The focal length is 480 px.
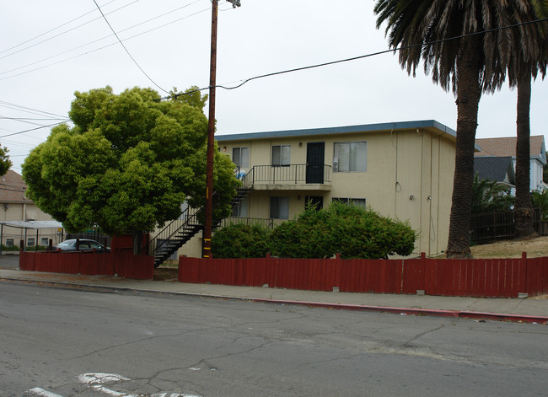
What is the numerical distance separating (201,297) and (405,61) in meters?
11.3

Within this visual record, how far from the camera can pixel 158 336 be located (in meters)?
8.73

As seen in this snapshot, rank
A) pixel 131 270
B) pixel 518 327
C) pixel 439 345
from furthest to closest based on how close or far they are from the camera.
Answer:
1. pixel 131 270
2. pixel 518 327
3. pixel 439 345

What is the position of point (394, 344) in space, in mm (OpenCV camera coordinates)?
(2036, 2472, 8102)

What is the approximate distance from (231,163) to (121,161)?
5082mm

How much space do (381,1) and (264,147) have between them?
9.60m

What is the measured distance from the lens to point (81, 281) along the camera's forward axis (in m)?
19.8

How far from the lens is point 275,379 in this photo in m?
6.05

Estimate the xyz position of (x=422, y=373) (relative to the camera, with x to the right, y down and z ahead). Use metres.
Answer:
(1.95, 2.30, 6.27)

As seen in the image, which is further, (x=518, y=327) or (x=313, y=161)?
(x=313, y=161)

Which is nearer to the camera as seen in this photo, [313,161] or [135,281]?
[135,281]

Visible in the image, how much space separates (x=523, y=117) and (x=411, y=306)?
13.9 metres

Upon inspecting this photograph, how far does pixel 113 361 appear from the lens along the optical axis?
700 centimetres

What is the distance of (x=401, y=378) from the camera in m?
6.09

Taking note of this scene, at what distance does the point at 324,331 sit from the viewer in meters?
9.31

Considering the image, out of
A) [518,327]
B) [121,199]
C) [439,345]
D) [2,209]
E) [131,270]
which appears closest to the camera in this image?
[439,345]

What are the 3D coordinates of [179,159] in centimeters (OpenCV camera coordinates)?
(-354, -145, 1784)

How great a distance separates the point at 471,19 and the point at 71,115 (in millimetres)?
14193

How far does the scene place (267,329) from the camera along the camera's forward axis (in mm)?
9602

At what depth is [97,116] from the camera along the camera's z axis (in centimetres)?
1738

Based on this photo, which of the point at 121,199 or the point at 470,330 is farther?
the point at 121,199

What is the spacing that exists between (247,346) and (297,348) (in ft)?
2.72

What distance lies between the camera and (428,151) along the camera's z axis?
21.2 meters
